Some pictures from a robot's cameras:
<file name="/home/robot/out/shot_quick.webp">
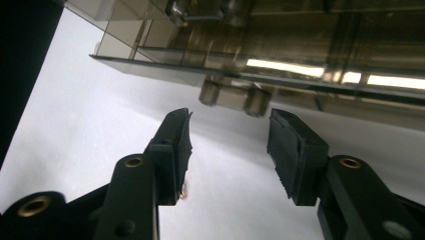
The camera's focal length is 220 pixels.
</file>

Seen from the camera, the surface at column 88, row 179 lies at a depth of 9 inches.
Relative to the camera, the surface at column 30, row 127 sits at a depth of 13 inches.
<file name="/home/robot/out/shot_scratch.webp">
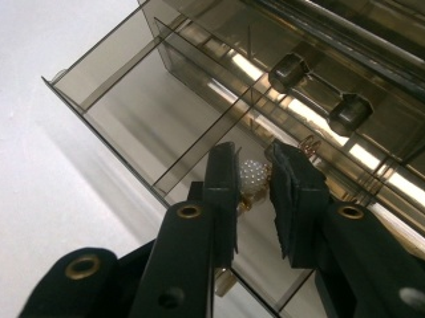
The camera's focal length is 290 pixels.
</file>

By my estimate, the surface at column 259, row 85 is 5 inches from the camera.
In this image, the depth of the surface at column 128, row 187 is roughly 7 inches.
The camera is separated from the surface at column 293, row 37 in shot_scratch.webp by 4 inches.
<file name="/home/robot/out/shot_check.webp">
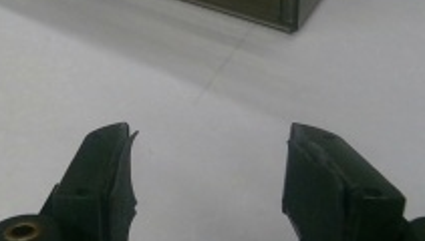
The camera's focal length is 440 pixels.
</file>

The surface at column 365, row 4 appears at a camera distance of 8 inches.
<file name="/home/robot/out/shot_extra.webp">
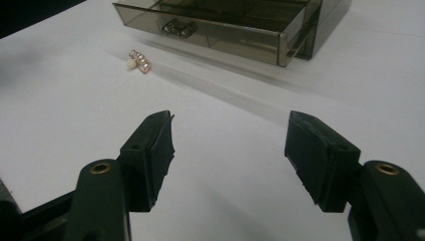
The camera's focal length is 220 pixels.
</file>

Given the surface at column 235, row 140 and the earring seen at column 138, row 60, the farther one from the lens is the earring seen at column 138, row 60.
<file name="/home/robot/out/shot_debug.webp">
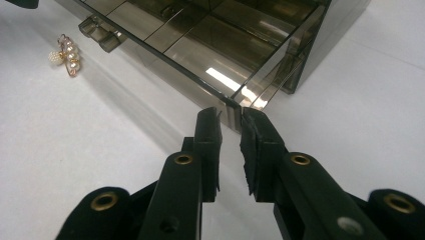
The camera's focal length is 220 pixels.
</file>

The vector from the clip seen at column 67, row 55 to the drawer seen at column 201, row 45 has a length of 5 inches.
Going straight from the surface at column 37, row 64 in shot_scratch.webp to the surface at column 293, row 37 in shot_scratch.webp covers 9 inches.
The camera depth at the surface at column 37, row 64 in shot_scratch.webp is 9 inches.
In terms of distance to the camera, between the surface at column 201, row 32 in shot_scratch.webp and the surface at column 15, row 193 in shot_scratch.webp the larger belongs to the surface at column 15, row 193 in shot_scratch.webp.
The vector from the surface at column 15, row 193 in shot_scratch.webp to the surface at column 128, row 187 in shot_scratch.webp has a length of 3 inches.
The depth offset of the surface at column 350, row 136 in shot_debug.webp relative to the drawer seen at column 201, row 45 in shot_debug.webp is -2 inches.
